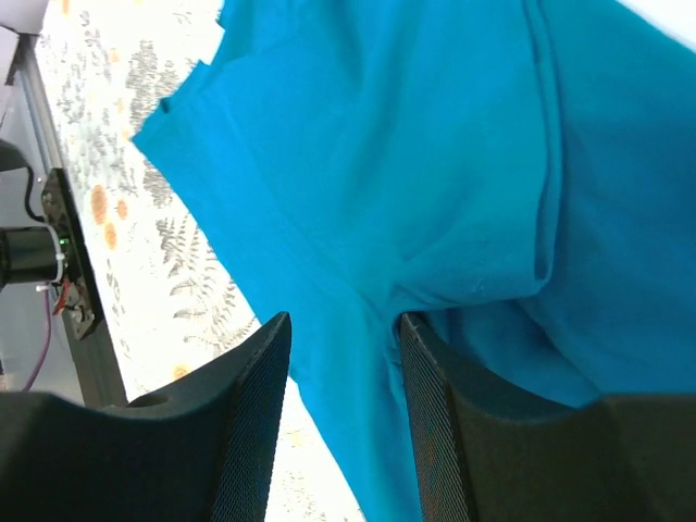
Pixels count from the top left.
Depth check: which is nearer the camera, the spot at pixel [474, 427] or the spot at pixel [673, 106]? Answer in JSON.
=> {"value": "spot at pixel [474, 427]"}
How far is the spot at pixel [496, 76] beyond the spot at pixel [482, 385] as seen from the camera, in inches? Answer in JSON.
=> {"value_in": 3.1}
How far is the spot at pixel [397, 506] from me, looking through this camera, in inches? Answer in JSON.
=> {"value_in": 7.7}
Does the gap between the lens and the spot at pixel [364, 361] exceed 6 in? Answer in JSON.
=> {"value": true}
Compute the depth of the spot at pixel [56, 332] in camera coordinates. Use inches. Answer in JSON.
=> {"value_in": 21.6}
